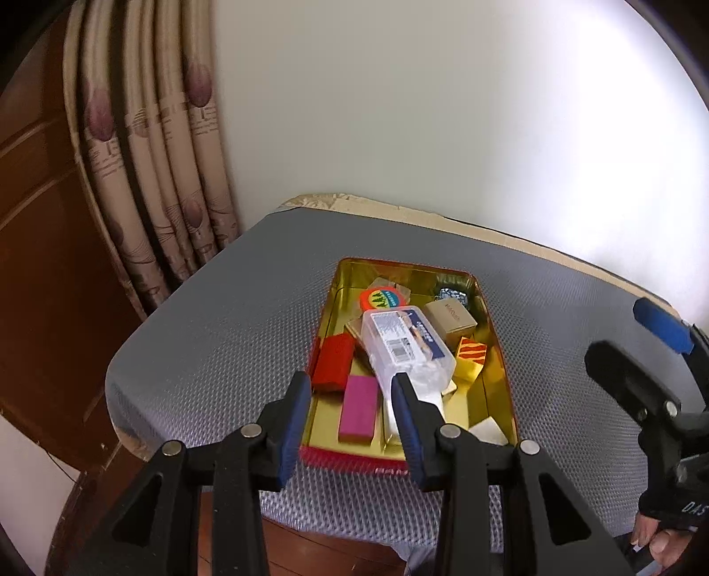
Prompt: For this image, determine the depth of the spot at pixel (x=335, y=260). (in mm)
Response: 427 millimeters from the camera.

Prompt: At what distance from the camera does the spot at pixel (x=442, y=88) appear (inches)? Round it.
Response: It's 15 inches away.

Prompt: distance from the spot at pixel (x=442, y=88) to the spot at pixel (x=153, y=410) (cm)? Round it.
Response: I'd say 68 centimeters.

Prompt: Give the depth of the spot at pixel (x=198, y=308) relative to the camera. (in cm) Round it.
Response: Looks like 34 centimeters.

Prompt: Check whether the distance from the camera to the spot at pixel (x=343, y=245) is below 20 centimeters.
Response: No.

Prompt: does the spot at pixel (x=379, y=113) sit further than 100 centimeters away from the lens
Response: No.

